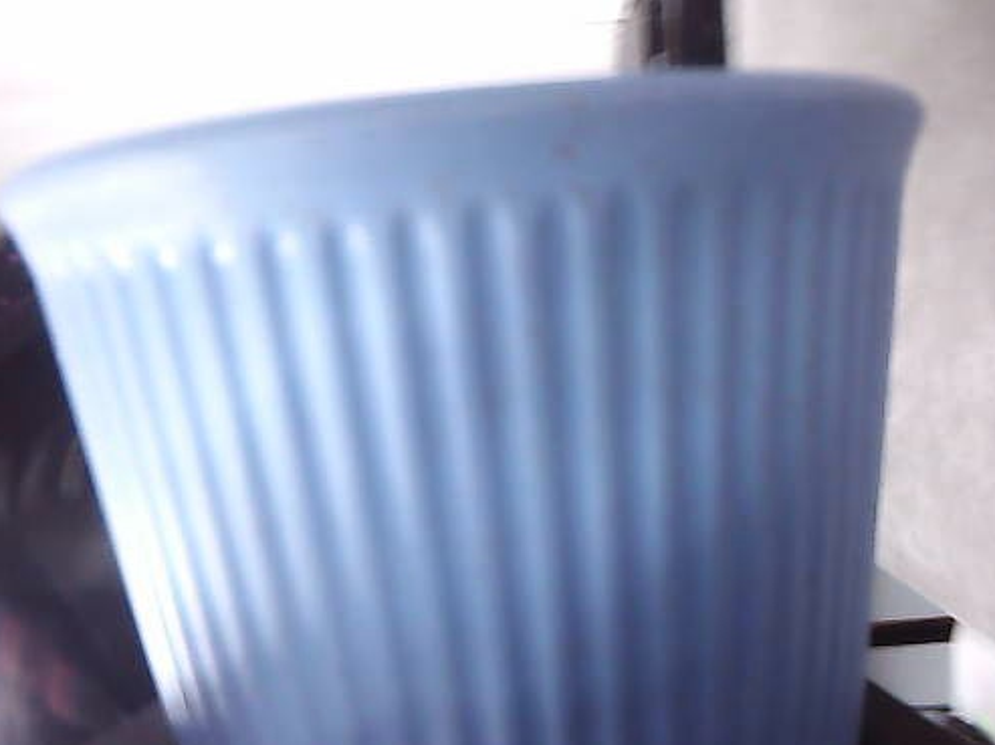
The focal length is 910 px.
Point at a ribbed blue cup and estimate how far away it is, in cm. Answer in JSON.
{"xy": [479, 394], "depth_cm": 6.1}
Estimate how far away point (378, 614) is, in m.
0.07
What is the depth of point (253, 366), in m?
0.06
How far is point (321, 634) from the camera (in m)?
0.07
